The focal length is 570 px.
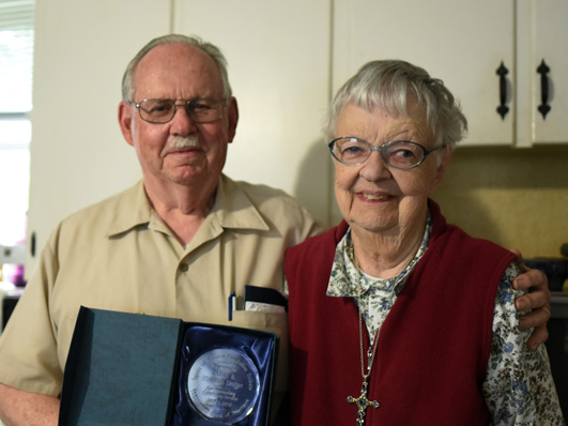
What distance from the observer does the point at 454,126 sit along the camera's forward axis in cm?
102

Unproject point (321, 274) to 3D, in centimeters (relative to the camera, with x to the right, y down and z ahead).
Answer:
(7, 11, 105)

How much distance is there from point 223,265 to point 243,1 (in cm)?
93

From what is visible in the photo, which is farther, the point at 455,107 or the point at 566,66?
the point at 566,66

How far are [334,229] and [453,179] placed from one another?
921 mm

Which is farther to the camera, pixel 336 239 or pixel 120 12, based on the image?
pixel 120 12

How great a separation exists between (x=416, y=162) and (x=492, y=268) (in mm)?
216

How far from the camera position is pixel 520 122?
1.60 meters

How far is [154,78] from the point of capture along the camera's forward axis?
46.3 inches

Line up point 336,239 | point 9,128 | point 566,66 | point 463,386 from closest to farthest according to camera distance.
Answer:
point 463,386
point 336,239
point 566,66
point 9,128

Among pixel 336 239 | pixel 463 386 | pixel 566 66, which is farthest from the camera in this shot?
pixel 566 66

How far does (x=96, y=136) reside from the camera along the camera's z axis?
180 centimetres

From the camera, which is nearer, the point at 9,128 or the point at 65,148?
the point at 65,148

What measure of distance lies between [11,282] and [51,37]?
110 cm

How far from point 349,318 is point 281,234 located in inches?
11.5

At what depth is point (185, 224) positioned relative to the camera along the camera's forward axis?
1.21m

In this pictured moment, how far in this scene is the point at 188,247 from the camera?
1135 millimetres

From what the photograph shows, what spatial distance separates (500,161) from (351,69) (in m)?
0.61

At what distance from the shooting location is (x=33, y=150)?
1840 millimetres

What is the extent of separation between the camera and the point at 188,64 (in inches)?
46.7

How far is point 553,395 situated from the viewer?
991 mm

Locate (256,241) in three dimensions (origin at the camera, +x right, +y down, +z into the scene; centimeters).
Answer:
(-6, 6, 119)

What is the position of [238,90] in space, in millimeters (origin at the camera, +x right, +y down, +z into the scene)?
(-140, -367, 1725)
